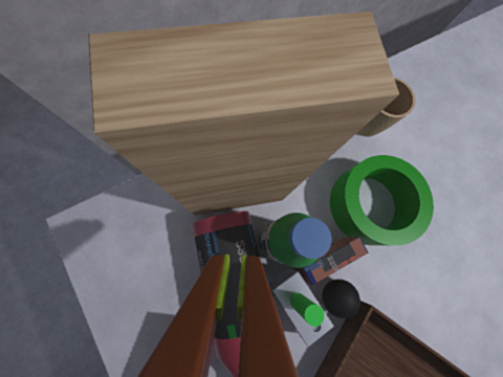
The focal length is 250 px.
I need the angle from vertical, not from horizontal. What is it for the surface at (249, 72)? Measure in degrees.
~90 degrees
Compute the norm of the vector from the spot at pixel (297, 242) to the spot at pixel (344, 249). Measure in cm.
~12.3 cm
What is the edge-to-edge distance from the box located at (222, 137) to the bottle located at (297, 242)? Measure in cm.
~2.7 cm
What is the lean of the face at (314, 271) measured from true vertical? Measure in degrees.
~90 degrees
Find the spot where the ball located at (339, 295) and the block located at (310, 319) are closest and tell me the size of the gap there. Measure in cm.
~0.7 cm
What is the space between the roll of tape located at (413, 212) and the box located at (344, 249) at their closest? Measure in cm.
~0.6 cm
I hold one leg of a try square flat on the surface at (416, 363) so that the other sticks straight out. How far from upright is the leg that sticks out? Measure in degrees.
~0 degrees
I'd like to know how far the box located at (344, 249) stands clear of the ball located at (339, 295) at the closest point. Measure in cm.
~1.3 cm
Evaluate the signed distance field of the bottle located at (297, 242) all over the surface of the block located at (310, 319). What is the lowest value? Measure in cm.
~1.1 cm
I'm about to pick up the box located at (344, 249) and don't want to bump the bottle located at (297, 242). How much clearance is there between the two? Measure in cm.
~1.0 cm
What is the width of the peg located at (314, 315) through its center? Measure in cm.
~1.7 cm
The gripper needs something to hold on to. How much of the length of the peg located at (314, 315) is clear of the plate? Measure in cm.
~5.5 cm
